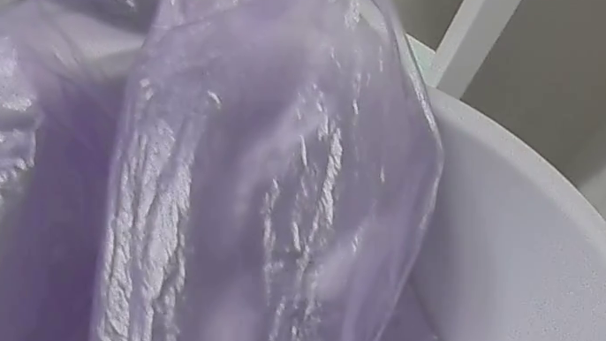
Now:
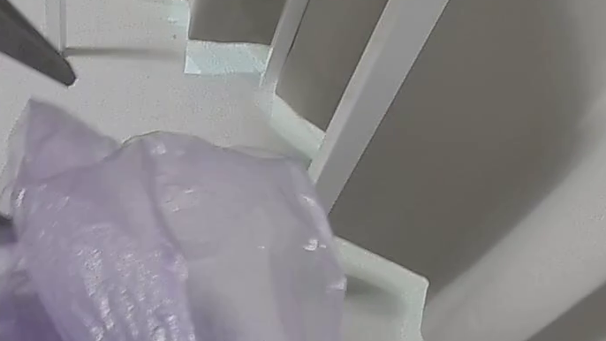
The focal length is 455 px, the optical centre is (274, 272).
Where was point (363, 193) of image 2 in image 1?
[490, 91]
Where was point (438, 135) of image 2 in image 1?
[569, 22]
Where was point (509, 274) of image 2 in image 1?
out of view
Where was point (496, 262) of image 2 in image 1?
out of view
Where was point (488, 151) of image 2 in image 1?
out of view
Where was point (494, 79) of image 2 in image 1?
out of view
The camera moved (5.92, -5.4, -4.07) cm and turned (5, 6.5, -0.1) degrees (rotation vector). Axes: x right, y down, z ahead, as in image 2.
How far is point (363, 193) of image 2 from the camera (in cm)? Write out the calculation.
Same point in image 1: (490, 91)
Lens distortion: too large to triangulate
Estimated depth ≈ 47.6 cm
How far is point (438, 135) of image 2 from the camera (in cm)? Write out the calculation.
Same point in image 1: (569, 22)
Lens distortion: too large to triangulate
Estimated depth ≈ 39.4 cm
